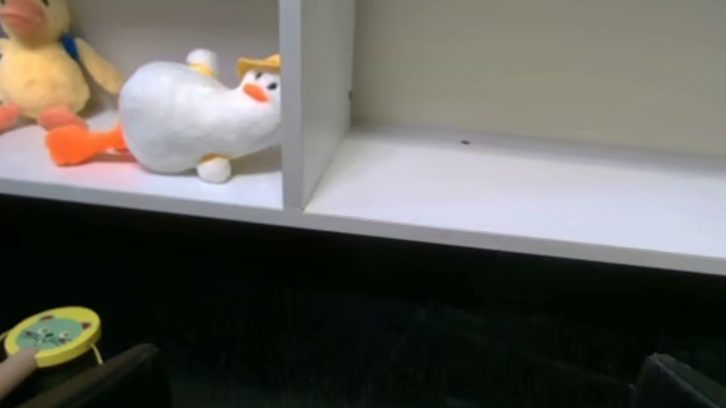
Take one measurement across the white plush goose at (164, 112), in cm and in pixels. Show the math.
Physical size ≈ 7.3 cm
Endpoints: (159, 171), (169, 62)
Size in pixels = √((169 - 159)² + (171 - 62)²) = 109 px
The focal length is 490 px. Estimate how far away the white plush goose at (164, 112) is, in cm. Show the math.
Distance from the camera = focal length · physical size / size in pixels = 490 · 7.3 / 109 = 32.8 cm
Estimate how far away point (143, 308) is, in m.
0.336
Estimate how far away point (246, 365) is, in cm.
30.4
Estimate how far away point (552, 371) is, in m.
0.315
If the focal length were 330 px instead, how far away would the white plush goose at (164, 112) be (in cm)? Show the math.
Distance from the camera = focal length · physical size / size in pixels = 330 · 7.3 / 109 = 22.1 cm
